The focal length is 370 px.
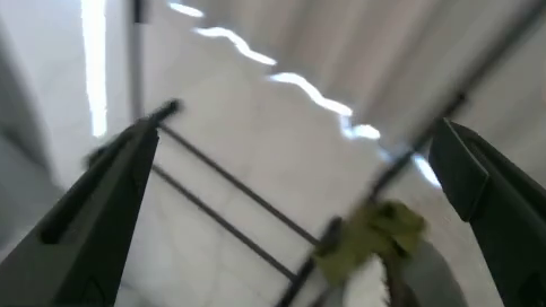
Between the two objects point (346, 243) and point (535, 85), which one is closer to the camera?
point (346, 243)

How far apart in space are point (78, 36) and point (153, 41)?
0.296 m

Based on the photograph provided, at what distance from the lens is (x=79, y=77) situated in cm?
135.6

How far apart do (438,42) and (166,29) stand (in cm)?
113.2

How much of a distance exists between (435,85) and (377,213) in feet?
2.531

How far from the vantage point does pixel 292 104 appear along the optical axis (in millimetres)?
1574

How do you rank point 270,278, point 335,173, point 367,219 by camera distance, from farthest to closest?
1. point 335,173
2. point 270,278
3. point 367,219

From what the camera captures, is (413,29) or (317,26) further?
(317,26)

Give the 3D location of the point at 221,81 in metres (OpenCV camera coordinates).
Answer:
(-0.223, -0.305, 1.543)

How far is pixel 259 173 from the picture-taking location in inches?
52.30

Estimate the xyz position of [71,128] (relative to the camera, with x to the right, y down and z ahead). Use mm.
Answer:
(-683, -86, 1222)

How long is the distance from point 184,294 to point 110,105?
2.388 feet

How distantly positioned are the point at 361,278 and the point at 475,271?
32.0 cm

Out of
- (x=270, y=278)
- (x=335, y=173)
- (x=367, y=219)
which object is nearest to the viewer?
(x=367, y=219)

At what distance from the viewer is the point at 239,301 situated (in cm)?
104.4

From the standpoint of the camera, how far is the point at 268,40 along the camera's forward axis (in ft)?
5.332

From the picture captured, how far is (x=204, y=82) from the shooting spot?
59.56 inches

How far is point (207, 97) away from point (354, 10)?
2.141ft

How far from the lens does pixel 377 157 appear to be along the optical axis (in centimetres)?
153.5

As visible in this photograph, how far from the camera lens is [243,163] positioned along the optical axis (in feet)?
4.373

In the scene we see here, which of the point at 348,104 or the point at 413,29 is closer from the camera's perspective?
the point at 413,29

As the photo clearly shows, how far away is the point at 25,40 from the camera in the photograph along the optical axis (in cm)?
138.7

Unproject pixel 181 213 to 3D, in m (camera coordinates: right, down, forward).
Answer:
(-0.288, 0.188, 1.150)
